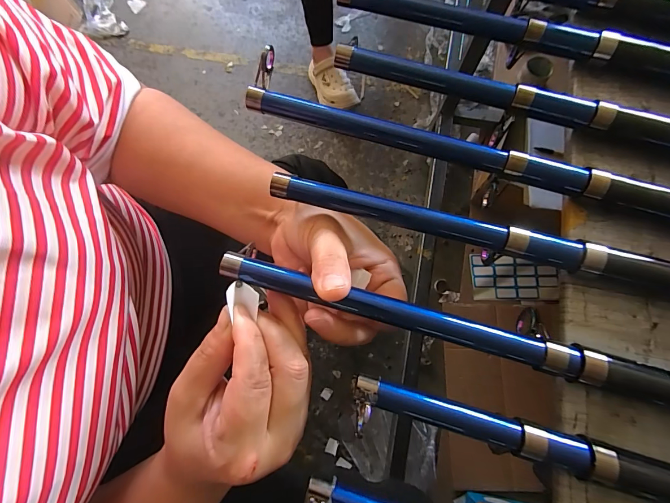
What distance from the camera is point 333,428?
91.6 centimetres

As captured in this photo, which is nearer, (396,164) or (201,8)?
(396,164)

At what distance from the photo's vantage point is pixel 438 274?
1.015m

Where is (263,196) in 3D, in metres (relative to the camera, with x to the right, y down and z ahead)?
(-0.053, -0.041, 0.255)

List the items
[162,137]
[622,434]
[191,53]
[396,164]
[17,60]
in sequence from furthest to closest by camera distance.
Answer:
1. [191,53]
2. [396,164]
3. [162,137]
4. [17,60]
5. [622,434]

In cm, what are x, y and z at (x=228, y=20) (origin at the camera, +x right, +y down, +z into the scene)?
(-40.9, -88.7, 131.0)

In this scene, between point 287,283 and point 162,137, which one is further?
point 162,137

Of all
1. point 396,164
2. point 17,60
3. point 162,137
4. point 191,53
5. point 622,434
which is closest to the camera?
point 622,434

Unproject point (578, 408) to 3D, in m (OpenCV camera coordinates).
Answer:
(0.128, 0.083, 0.180)

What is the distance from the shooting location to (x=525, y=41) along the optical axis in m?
0.234

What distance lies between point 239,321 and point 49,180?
0.480ft

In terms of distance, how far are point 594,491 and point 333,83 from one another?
1.140 meters

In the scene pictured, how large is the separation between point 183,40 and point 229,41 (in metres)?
0.170

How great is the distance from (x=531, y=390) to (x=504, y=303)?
0.208m

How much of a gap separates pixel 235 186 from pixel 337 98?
94.4cm

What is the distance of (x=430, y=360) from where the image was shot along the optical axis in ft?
3.102

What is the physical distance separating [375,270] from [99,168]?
24.1 centimetres

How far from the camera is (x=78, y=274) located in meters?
0.199

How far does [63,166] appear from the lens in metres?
0.207

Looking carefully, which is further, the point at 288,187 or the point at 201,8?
the point at 201,8

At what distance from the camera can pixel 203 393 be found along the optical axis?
17.8 centimetres

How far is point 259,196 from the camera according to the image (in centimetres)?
25.5

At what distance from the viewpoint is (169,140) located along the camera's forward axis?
0.270m
